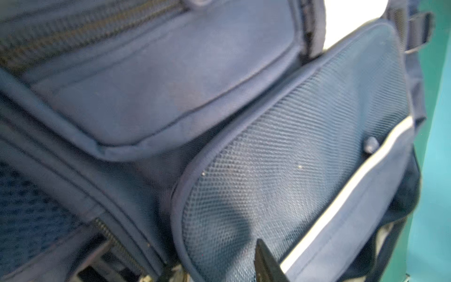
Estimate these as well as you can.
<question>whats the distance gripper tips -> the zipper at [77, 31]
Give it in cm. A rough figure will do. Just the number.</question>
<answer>10</answer>
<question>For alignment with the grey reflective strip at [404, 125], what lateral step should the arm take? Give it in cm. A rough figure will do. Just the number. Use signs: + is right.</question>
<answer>16</answer>
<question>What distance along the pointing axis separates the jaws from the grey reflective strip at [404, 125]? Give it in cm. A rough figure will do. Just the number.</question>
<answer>7</answer>
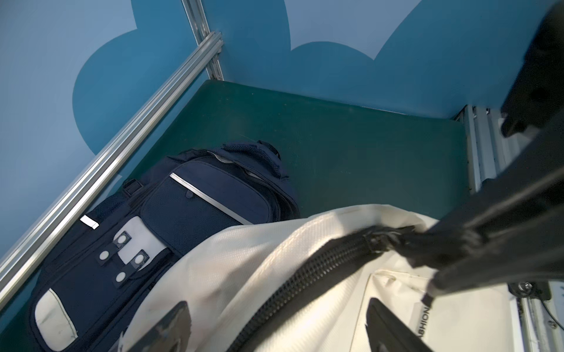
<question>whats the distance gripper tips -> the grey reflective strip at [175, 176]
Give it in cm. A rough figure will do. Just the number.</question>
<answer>35</answer>
